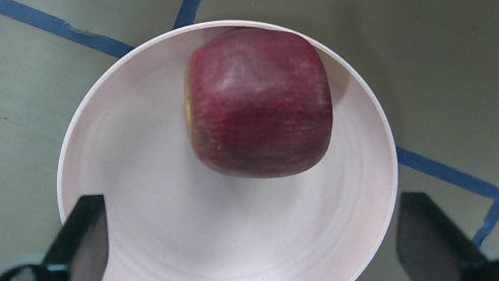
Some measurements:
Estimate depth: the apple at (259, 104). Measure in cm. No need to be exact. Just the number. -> 22
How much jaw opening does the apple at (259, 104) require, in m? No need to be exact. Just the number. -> 0.07
